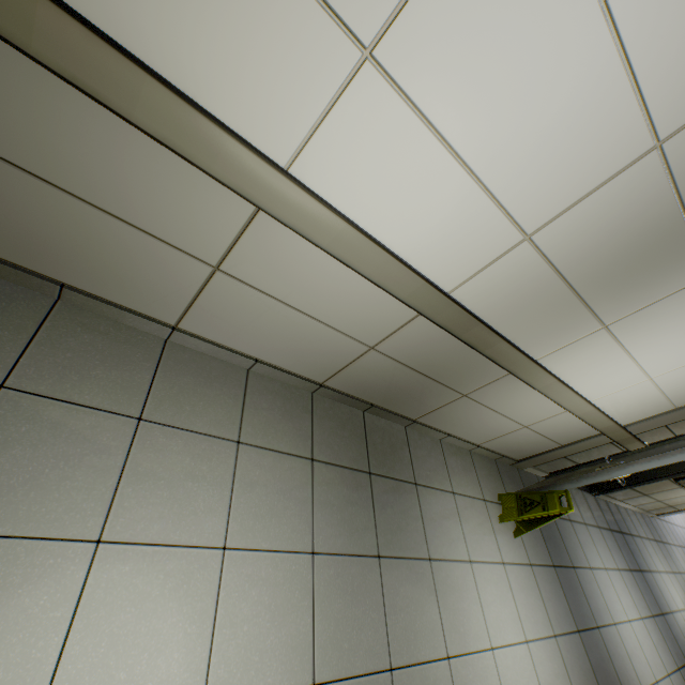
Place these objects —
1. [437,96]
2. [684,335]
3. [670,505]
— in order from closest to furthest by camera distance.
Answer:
1. [437,96]
2. [684,335]
3. [670,505]

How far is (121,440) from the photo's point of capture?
150 centimetres

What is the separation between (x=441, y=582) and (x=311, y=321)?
6.50 ft

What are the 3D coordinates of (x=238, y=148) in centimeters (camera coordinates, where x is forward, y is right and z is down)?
(113, -35, -64)

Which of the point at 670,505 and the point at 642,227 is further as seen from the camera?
the point at 670,505

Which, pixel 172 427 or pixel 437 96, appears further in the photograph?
pixel 172 427

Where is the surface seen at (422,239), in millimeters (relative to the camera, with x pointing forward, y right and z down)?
(1510, 351, -455)

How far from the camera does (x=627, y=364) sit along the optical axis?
2430 mm

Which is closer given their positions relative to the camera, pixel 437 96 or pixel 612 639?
pixel 437 96

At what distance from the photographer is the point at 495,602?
2.58 meters

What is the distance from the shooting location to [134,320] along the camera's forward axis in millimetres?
1768

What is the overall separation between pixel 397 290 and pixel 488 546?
2.50 metres

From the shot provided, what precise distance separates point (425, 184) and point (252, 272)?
2.76 feet

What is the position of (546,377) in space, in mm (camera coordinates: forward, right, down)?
(2406, 1432, 244)

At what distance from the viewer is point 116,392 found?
1.59 m

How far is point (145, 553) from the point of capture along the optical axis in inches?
53.4

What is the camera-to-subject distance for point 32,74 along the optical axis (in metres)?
0.99

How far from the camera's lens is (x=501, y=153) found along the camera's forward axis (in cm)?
124

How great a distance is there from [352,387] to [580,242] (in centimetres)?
156

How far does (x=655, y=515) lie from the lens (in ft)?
23.2

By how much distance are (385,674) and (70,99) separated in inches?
108

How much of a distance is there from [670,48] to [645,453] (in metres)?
3.51

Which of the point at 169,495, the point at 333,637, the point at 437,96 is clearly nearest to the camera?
the point at 437,96
